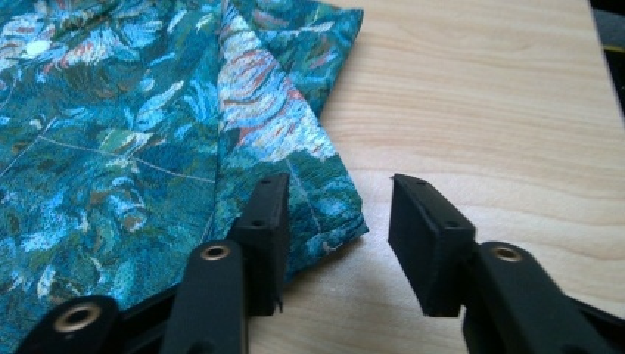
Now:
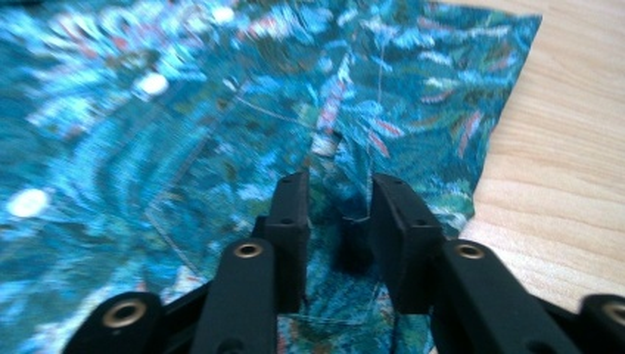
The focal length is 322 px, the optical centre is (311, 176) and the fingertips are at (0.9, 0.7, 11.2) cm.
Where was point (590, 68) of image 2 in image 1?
[437, 31]
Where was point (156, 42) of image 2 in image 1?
out of view
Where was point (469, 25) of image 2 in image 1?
[300, 18]
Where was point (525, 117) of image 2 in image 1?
[362, 96]
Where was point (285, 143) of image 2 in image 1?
[72, 180]
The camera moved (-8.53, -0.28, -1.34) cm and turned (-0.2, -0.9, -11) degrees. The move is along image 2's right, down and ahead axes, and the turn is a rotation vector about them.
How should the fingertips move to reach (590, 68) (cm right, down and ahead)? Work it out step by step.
Same point in image 1: (437, 31)
Lens distortion: small
Without the rotation = (437, 31) rotated by (0.2, 0.9, 11) degrees = (469, 56)
Shift in x = 469 - 590 = -121 px
Pixels from centre = 469 - 311 = 158 px
Depth = (focal length * move right - pixels from centre * move ahead) / shift = (322 * (-8.53) - 158 * (-1.34)) / (-121) = (-2746.66 - (-211.72)) / (-121) = -2534.94 / (-121) = 20.9 cm
Right of the camera ~ 18.3 cm
Down from the camera ~ -7.1 cm
From the fingertips = (right, down, depth) - fingertips = (18.3, -7.1, 20.9) - (0.9, 0.7, 11.2) = (17.4, -7.8, 9.7) cm
Is that point where the fingertips would close? no
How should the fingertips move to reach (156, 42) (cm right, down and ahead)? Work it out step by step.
Same point in image 1: out of view, so can't triangulate
Estimated depth ~ 19.2 cm
Right of the camera = (x - centre x) * depth / focal length = (156 - 311) * 19.2 / 322 = -9.2 cm
Down from the camera = (y - centre y) * depth / focal length = (42 - 176) * 19.2 / 322 = -8.0 cm
From the fingertips = (right, down, depth) - fingertips = (-9.2, -8.0, 19.2) - (0.9, 0.7, 11.2) = (-10.1, -8.7, 8.0) cm
Is that point where the fingertips would close? no
